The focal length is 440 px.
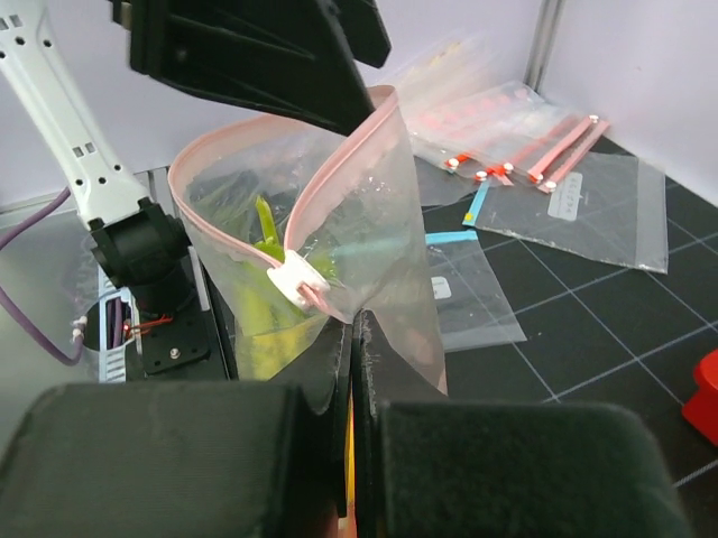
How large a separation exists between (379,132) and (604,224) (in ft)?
1.825

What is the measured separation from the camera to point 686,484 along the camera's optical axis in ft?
1.239

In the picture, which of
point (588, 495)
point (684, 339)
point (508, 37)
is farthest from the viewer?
point (508, 37)

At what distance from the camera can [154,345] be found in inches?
19.14

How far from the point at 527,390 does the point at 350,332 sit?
1.258ft

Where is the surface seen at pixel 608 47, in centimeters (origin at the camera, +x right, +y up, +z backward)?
(41.9, 37.4, -73.4)

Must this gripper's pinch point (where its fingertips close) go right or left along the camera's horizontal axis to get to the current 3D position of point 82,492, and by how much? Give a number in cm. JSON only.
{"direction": "left", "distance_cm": 1.6}

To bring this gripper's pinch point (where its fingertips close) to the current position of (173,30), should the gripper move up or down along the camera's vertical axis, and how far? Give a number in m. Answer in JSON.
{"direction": "up", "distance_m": 0.093}

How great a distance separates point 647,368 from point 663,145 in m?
0.427

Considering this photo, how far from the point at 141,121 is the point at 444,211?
1.580 ft

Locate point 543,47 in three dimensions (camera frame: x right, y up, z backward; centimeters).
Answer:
(35.4, 42.8, -84.3)

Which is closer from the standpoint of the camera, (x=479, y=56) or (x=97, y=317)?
(x=97, y=317)

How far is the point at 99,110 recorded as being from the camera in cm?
63.6

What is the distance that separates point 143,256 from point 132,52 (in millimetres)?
329

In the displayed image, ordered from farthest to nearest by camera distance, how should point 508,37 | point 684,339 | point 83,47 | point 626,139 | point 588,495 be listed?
point 508,37 > point 626,139 > point 83,47 > point 684,339 > point 588,495

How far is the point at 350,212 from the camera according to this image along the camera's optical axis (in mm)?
154

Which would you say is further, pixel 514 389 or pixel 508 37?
pixel 508 37

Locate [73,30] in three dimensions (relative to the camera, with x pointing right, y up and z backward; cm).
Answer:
(-36.9, 30.6, -55.9)

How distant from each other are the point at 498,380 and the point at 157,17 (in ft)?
1.398

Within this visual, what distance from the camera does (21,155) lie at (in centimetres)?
63.1

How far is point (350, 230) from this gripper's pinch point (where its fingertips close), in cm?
3.2

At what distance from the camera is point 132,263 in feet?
1.398

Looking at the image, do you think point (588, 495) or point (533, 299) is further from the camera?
point (533, 299)

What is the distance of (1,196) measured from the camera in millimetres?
660

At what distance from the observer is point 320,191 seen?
0.140 metres

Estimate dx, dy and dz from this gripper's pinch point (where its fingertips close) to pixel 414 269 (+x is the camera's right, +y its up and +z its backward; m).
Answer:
(0.025, 0.018, -0.035)

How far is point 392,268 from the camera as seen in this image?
17.0 centimetres
